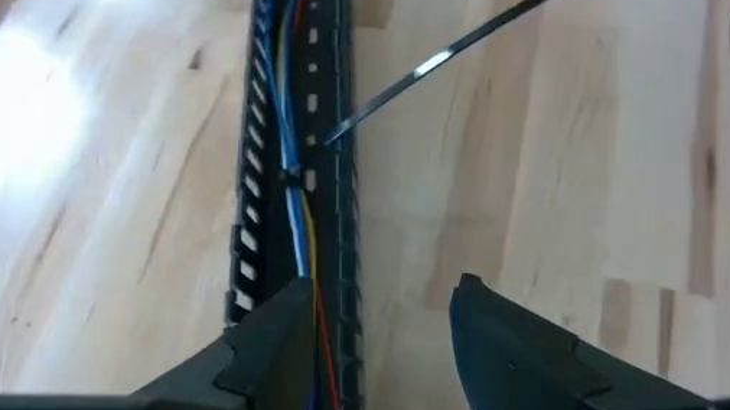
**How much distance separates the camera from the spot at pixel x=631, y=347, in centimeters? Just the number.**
20.1

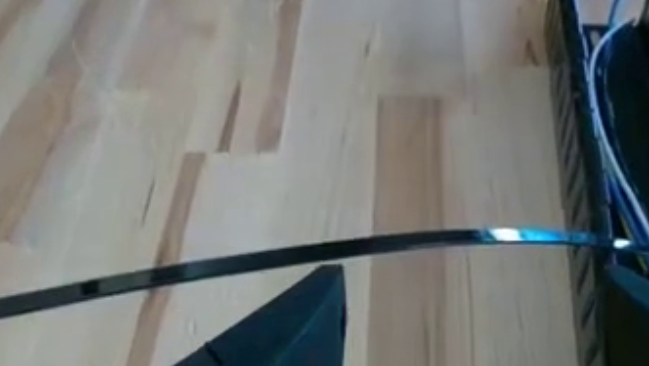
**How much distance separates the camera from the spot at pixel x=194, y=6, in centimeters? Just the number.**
36.3

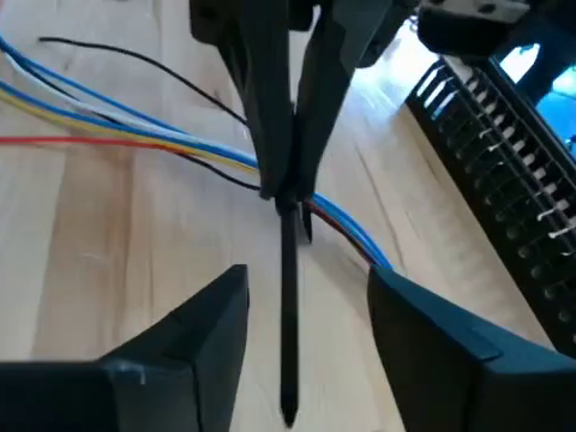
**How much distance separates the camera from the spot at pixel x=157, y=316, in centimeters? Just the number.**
15.0

